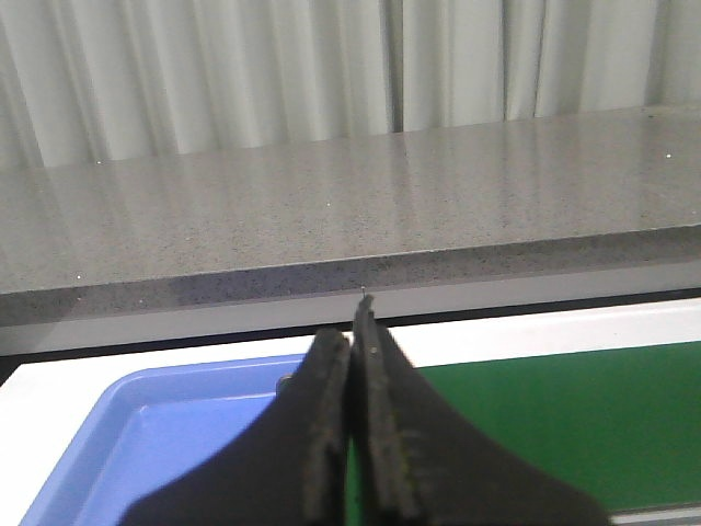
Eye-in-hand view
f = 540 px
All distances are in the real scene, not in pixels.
the spot at x=252, y=156 to the spot at x=678, y=26 straight line:
94.5 cm
nearer the camera, the spot at x=594, y=16 or the spot at x=199, y=367:
The spot at x=199, y=367
camera depth of the spot at x=678, y=26:
114.9 cm
more distant: the spot at x=252, y=156 or the spot at x=56, y=419:
The spot at x=252, y=156
distance camera to the spot at x=16, y=317:
62.4 cm
